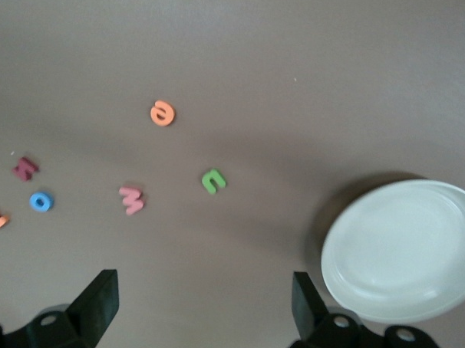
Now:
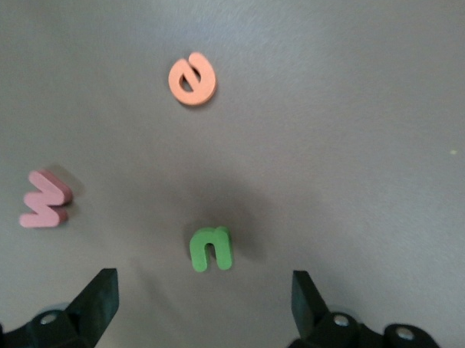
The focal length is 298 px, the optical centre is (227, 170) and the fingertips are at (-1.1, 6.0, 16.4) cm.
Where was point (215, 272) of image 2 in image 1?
[221, 190]
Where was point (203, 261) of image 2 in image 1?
[212, 188]
